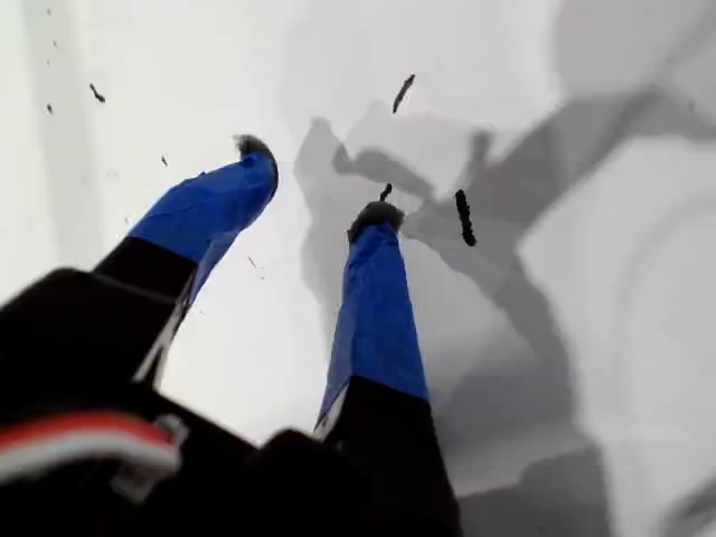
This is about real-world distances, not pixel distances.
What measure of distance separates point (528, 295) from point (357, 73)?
80mm

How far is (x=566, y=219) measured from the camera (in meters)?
0.140

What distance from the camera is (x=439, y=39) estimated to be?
0.478 feet

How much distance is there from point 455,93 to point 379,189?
0.035 metres

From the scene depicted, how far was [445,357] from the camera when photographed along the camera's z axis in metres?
0.168

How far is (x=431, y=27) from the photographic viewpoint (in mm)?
146

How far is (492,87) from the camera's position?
0.464 feet

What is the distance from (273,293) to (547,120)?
0.109 metres

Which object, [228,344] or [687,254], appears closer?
[687,254]

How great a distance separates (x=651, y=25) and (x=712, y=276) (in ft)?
0.192

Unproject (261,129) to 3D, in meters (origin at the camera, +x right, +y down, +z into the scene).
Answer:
(-0.031, -0.046, 0.181)

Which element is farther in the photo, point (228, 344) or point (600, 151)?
point (228, 344)

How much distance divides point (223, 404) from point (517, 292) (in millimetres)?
136

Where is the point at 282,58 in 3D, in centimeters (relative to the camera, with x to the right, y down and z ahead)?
(-2.2, -6.5, 17.2)

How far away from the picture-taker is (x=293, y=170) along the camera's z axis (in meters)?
0.179

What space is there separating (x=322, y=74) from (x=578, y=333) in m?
0.104

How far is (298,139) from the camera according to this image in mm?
176

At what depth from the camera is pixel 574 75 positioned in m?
0.131

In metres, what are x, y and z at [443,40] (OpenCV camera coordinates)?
(0.023, -0.060, 0.145)

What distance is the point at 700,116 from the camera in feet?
0.396
